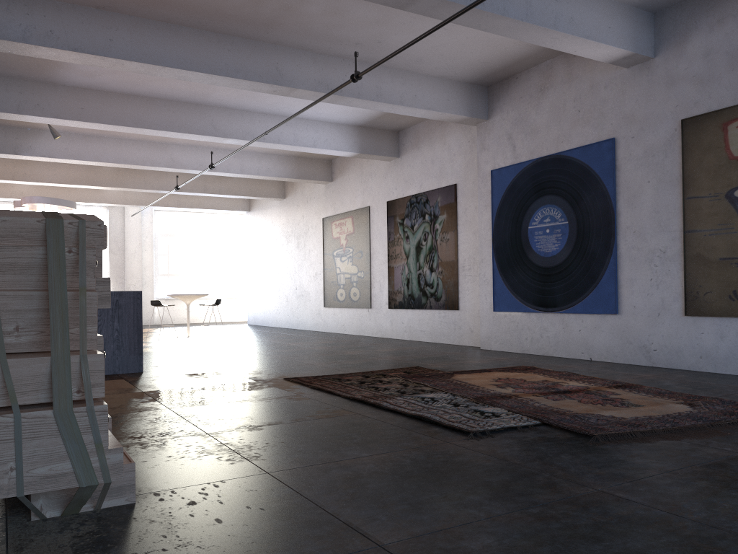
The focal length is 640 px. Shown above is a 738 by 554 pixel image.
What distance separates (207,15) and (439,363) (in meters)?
4.79

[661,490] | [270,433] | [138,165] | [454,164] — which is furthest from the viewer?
[138,165]

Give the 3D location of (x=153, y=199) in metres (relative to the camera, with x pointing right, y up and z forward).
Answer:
(-6.87, 2.59, 18.10)

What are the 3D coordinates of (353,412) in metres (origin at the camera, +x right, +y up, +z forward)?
(-0.32, -0.90, 4.74)

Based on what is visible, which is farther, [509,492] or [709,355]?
[709,355]

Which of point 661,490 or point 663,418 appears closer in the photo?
point 661,490

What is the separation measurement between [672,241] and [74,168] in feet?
42.5

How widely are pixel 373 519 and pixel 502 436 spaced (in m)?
1.58

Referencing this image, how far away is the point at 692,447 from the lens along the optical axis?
351cm

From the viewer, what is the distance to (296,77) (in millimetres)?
8004

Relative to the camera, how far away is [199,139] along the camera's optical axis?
1051cm

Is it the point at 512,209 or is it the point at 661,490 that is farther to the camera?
the point at 512,209

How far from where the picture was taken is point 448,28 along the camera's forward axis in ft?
24.5

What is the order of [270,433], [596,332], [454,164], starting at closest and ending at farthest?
[270,433], [596,332], [454,164]

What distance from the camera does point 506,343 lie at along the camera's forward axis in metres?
9.34

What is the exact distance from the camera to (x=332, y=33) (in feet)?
24.8

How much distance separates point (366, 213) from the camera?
13.3 metres

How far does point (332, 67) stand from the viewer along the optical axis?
27.1 ft

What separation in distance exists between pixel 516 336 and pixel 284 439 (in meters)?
5.80

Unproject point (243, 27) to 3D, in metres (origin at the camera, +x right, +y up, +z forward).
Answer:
(-1.76, 3.03, 7.36)

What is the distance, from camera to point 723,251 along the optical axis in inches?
256

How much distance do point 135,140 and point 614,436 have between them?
11.4 meters

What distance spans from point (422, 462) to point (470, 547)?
1121 mm
